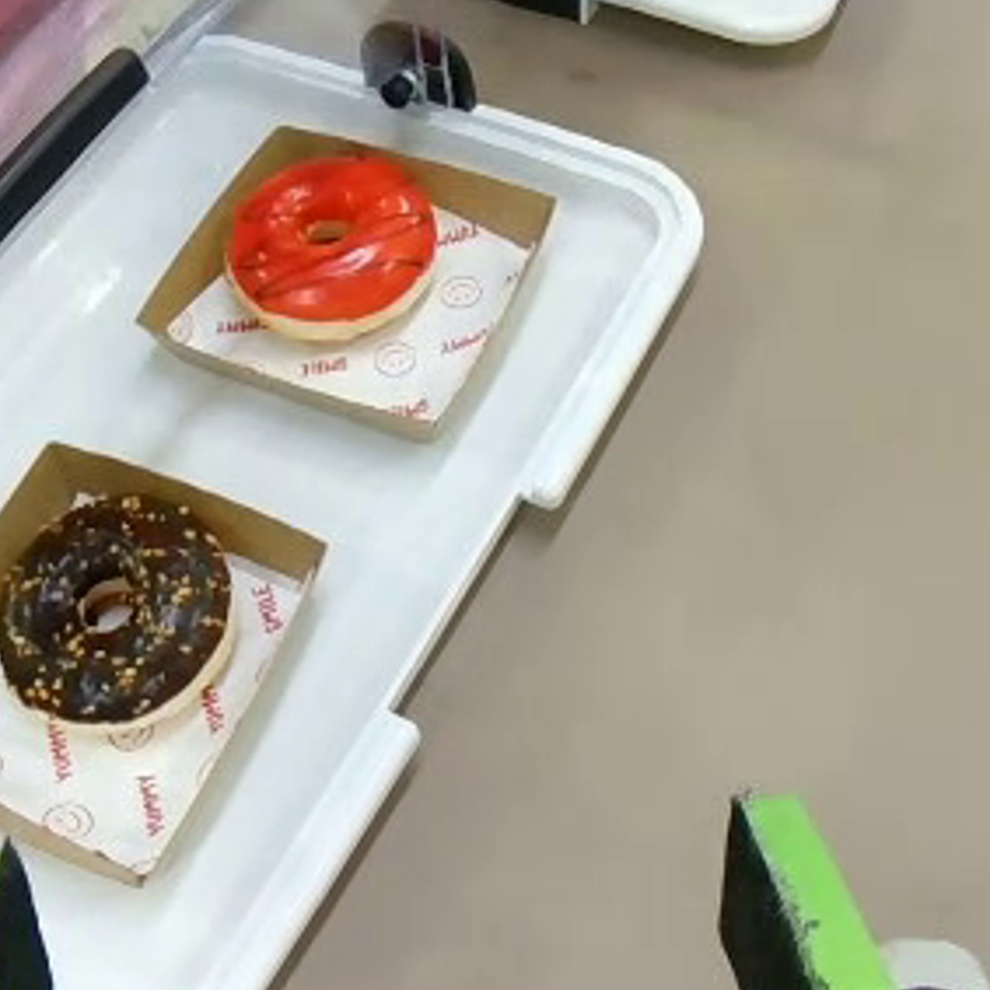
How far should the jaws open to grab the red-glazed donut near [334, 236]? 8.8 centimetres.
i need the depth for the chocolate donut near [117, 599] 46.1 centimetres.
depth of the red-glazed donut near [334, 236] 54.1 centimetres.
